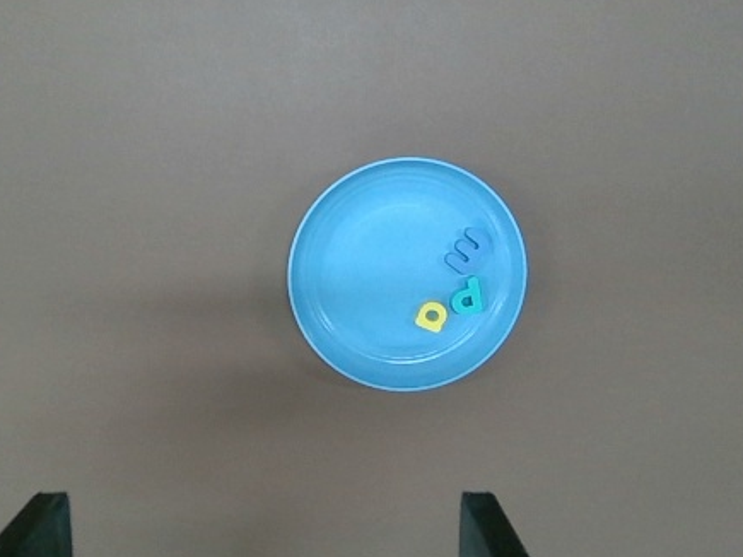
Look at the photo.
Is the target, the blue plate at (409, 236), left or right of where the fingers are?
right
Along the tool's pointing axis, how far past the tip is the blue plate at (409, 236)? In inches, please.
15.8
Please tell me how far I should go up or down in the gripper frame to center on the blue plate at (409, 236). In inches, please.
up 1.8
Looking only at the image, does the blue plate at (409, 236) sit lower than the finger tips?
no
